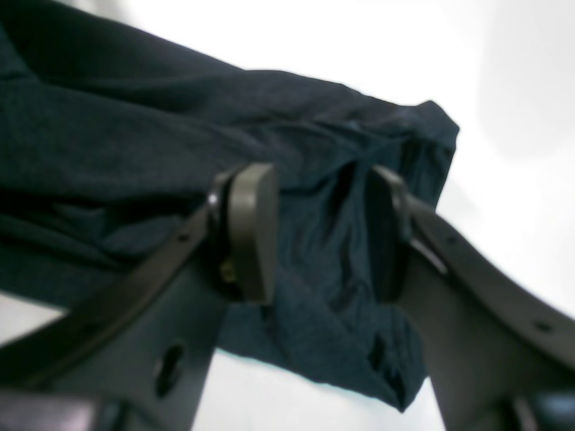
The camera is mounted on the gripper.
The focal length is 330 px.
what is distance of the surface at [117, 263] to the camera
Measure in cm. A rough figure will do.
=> Its depth is about 18 centimeters.
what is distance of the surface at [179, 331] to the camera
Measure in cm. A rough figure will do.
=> Its depth is about 7 centimeters.
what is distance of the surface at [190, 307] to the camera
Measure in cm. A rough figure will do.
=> Its depth is about 8 centimeters.
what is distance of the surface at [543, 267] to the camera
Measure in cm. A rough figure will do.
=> Its depth is about 20 centimeters.
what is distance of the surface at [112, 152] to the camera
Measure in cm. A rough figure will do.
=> Its depth is about 18 centimeters.
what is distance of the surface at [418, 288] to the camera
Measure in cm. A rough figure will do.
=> Its depth is about 8 centimeters.
